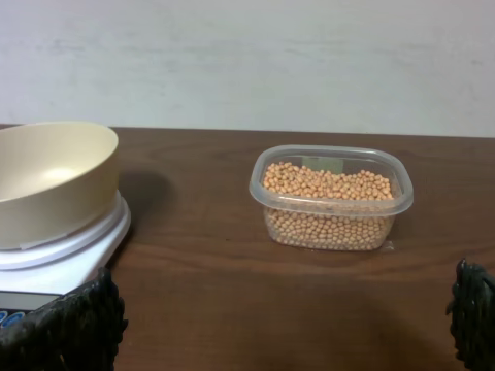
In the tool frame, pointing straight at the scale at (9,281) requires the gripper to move down.
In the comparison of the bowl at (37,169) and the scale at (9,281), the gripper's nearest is the scale.
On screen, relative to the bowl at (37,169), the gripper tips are lower.
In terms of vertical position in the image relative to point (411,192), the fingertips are further down.
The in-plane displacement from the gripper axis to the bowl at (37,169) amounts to 27.5 cm left and 6.9 cm down.
